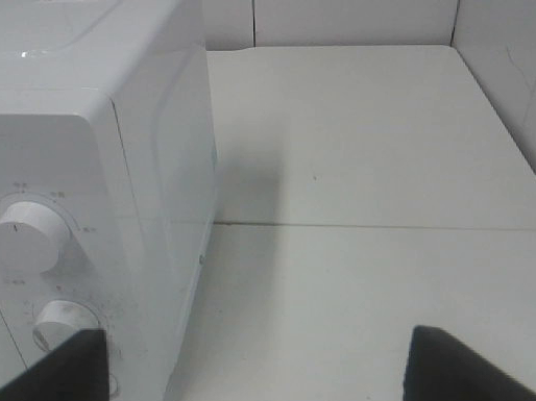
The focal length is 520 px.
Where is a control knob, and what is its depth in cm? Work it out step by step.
Pixel: (22, 228)
Edges: (11, 268), (47, 207)
Apparent size = √((47 − 11)² + (268 − 207)²) = 71 px
True size ≈ 4.1 cm
Depth = focal length × true size ÷ apparent size = 520 × 4.1 ÷ 71 = 30.0 cm
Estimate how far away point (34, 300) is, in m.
0.331
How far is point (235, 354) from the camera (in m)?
0.453
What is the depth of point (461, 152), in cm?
71.5
